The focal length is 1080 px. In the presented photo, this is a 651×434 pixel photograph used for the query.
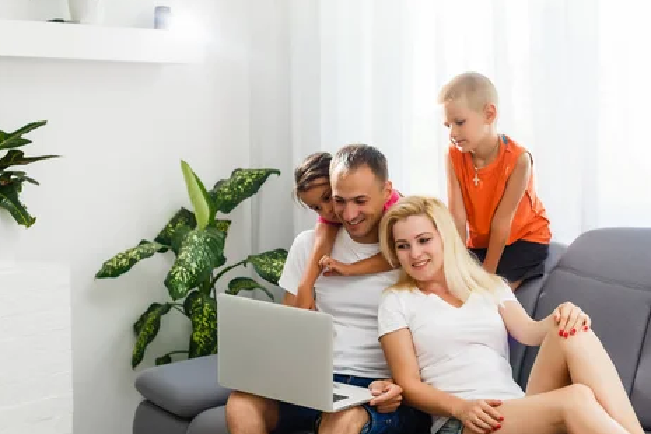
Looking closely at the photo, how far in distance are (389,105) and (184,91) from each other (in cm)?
79

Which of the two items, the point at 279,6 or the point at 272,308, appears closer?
the point at 272,308

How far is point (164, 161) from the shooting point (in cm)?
387

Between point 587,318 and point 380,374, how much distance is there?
61cm

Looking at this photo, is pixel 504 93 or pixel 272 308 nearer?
pixel 272 308

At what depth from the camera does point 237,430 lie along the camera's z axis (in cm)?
273

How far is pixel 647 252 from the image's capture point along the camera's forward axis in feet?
9.49

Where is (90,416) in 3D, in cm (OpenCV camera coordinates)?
(-81, 68, 372)

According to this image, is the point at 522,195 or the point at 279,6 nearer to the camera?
the point at 522,195

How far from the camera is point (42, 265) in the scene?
10.5 feet

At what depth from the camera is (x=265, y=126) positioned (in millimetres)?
4085

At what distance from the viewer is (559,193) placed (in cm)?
321

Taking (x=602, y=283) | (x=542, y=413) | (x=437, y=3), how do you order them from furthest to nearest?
(x=437, y=3)
(x=602, y=283)
(x=542, y=413)

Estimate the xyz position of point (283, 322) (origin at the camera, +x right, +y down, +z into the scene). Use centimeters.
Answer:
(-10, 26, 262)

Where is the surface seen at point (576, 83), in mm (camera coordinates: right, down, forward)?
(735, -392, 3144)

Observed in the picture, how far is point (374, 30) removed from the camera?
145 inches

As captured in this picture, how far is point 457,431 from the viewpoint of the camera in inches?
100

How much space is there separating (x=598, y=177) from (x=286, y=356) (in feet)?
3.67

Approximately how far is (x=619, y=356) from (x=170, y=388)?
1.25 metres

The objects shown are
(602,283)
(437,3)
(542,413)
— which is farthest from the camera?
(437,3)

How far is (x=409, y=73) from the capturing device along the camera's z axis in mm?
3604

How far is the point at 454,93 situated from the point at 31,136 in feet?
4.64

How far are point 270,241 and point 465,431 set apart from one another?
172 cm
